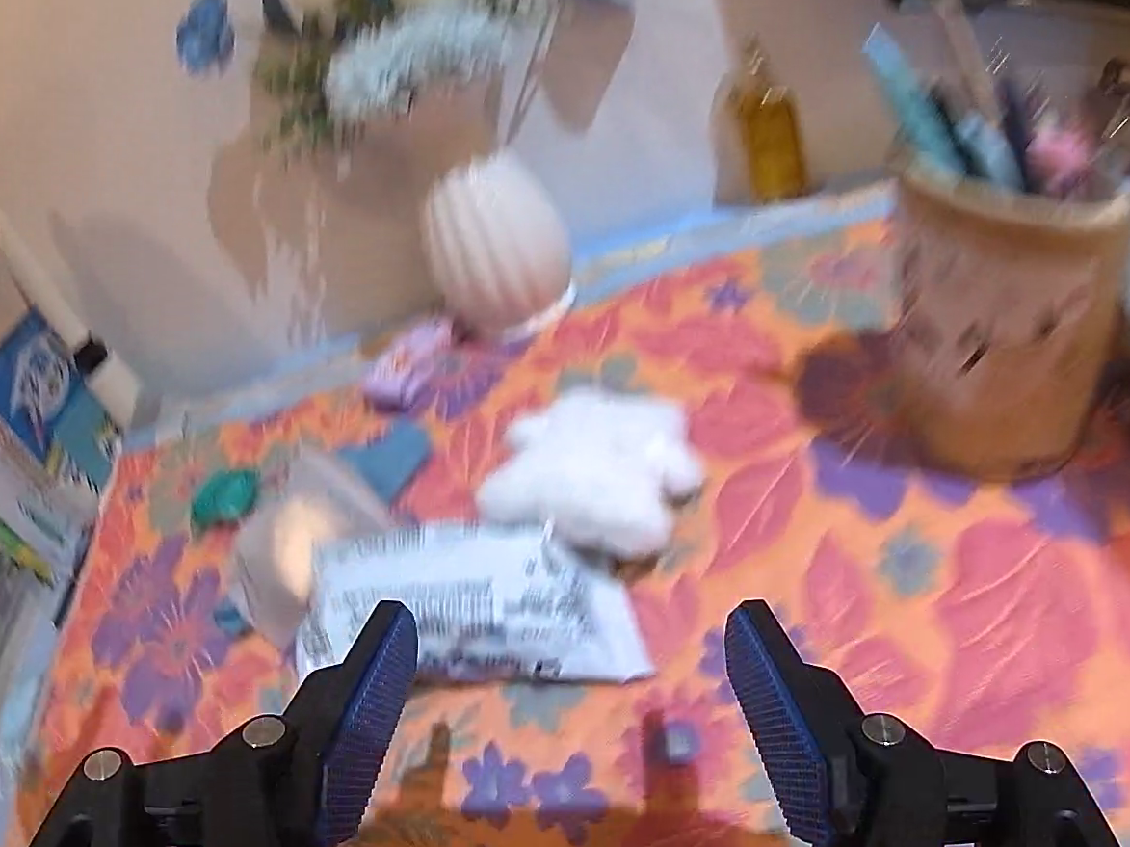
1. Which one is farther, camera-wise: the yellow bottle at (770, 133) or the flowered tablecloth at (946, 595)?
yellow bottle
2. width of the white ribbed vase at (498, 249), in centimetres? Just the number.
8.9
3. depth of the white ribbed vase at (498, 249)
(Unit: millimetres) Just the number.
335
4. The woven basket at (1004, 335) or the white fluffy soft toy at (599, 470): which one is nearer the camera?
woven basket
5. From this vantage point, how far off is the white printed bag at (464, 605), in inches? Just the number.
7.8
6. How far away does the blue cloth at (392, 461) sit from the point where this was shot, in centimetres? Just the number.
33.1
